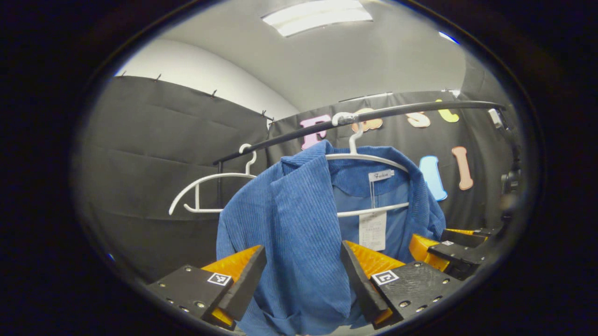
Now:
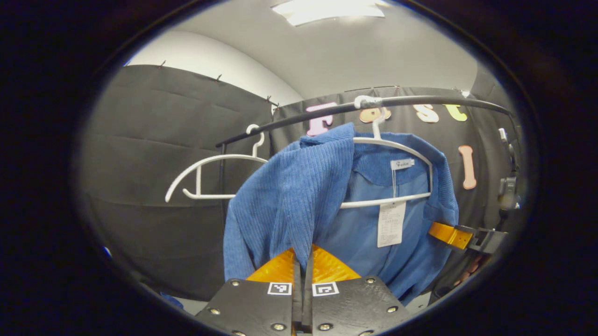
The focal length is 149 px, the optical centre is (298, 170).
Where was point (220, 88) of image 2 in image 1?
[215, 104]
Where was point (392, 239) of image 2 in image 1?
[375, 245]
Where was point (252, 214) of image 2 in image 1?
[239, 222]
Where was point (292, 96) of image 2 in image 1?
[287, 109]
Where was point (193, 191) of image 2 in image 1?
[193, 206]
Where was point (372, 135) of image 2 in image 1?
[348, 150]
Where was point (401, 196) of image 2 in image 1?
[380, 207]
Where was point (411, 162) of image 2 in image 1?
[390, 173]
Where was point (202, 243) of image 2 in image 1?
[204, 255]
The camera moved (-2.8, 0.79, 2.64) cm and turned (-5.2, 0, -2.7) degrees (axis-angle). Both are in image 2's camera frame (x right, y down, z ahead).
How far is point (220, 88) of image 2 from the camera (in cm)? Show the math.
In image 1: (215, 104)
Lens distortion: too large to triangulate
Depth by eye: about 94.7 cm
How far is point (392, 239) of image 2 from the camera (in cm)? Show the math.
In image 1: (375, 245)
Lens distortion: too large to triangulate
Depth by eye: about 19.1 cm
